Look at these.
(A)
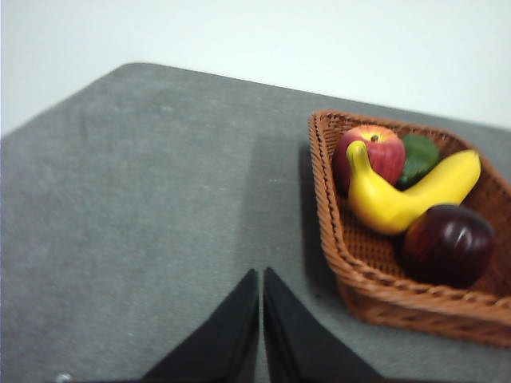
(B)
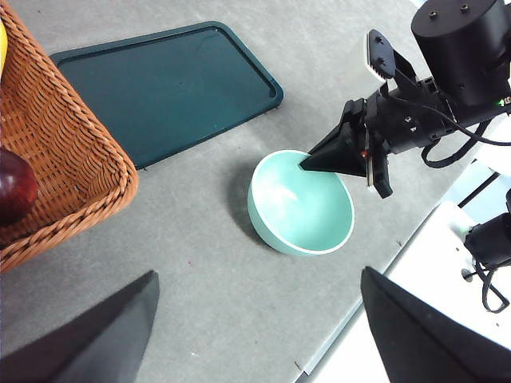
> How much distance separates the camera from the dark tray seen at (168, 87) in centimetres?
Around 44.2 centimetres.
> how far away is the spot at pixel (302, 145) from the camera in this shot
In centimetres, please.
Around 49.6 centimetres.
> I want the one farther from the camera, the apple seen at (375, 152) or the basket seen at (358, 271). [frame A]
The apple.
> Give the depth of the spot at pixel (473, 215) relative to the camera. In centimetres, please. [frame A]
Around 27.2 centimetres.
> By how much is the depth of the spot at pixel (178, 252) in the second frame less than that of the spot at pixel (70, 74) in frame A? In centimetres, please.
33.7 centimetres.
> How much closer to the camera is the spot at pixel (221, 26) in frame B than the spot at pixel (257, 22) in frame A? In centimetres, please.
9.8 centimetres.
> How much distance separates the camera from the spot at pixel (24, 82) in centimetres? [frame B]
Around 33.2 centimetres.
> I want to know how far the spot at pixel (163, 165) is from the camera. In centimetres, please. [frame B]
Around 39.2 centimetres.
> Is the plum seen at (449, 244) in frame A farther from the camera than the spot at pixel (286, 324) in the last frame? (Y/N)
N.
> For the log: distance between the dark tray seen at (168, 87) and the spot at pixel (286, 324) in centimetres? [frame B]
Around 30.4 centimetres.
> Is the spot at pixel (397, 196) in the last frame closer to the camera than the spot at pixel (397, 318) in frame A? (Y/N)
N.
